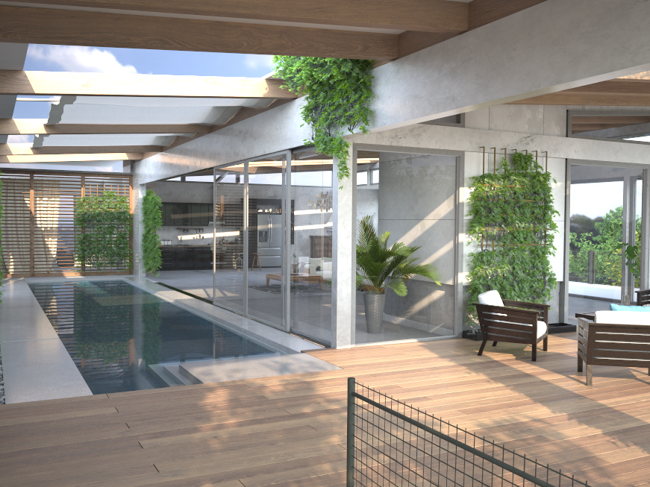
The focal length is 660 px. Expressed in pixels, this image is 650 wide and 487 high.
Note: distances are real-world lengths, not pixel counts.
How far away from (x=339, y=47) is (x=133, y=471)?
4.58 m

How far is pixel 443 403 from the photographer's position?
5963 mm

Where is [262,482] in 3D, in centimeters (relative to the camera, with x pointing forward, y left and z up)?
(410, 39, -148)

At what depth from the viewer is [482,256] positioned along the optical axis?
932cm

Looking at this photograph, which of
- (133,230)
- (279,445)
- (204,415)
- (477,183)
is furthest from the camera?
(133,230)

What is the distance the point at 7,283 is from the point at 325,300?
11.4 meters

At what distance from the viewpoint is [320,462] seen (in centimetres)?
447

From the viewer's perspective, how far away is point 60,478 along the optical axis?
415cm

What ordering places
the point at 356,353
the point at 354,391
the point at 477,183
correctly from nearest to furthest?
1. the point at 354,391
2. the point at 356,353
3. the point at 477,183

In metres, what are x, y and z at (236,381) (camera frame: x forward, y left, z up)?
(6.71, 0.89, -1.40)

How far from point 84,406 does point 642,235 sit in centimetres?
932

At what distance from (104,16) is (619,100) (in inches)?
300

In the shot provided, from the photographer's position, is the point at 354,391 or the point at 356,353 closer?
the point at 354,391

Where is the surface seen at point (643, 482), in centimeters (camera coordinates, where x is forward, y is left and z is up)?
(416, -201, -150)

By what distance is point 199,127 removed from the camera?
13.2m

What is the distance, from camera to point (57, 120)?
36.3ft

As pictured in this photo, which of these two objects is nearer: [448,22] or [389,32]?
[448,22]

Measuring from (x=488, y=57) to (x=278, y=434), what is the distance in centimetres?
369

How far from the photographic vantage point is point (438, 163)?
9191mm

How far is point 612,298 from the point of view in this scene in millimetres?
10852

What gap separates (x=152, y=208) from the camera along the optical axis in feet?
60.7

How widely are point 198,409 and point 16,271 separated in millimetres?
15543
